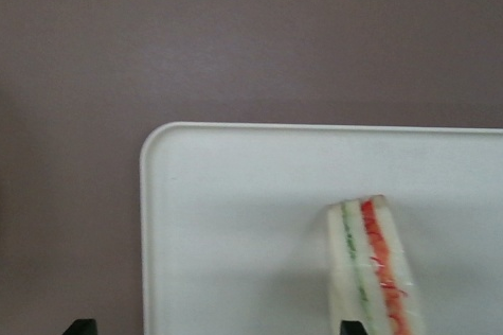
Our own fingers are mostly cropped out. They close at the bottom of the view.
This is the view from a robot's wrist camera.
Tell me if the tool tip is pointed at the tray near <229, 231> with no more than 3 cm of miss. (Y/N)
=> Y
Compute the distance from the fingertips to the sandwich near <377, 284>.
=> 17.0 cm
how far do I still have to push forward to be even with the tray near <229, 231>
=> 19.5 cm
